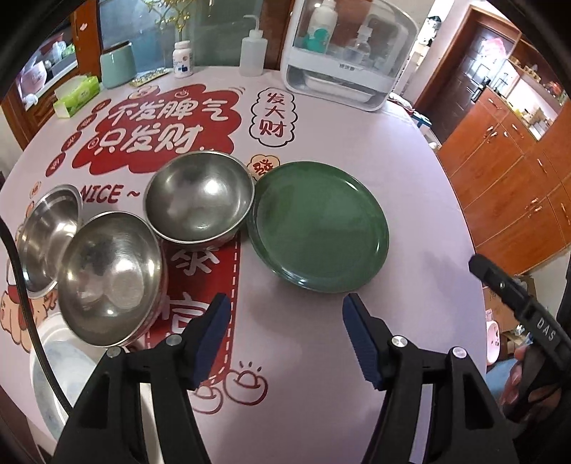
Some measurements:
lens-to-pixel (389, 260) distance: 27 cm
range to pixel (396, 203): 31 cm
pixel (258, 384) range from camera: 18 cm
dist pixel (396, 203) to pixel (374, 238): 10 cm
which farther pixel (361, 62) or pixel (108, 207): pixel (361, 62)
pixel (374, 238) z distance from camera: 26 cm
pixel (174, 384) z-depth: 5 cm
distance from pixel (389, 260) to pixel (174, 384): 28 cm
